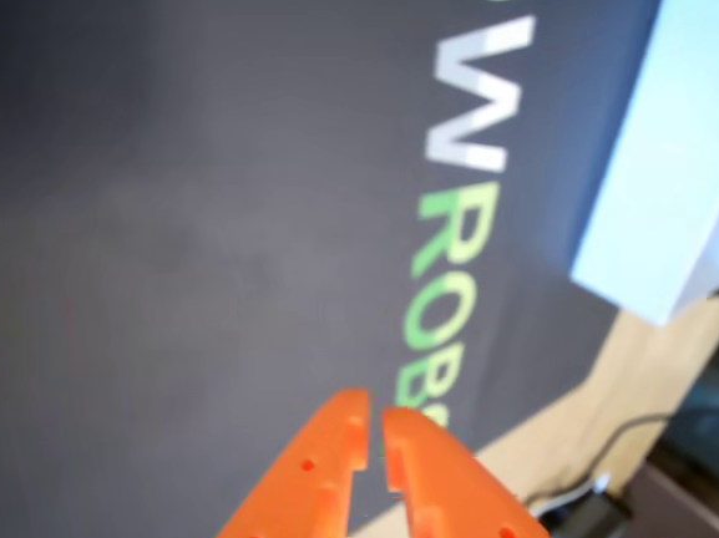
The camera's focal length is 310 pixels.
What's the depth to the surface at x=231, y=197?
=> about 11.9 centimeters
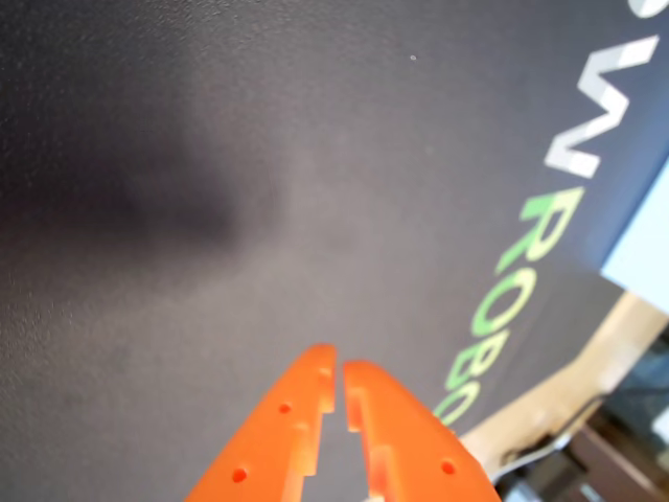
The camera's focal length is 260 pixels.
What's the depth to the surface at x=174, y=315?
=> about 13.1 centimeters
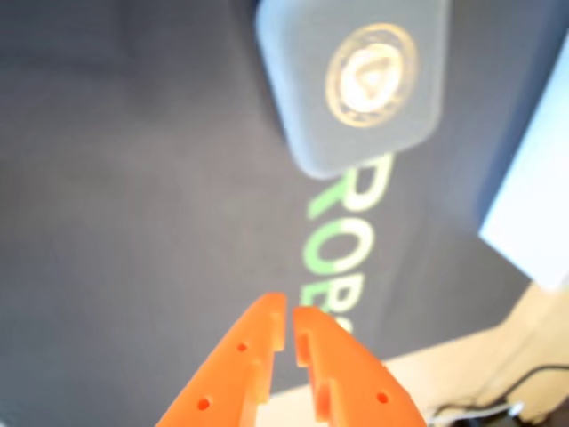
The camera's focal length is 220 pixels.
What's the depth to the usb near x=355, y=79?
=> about 12.3 centimeters
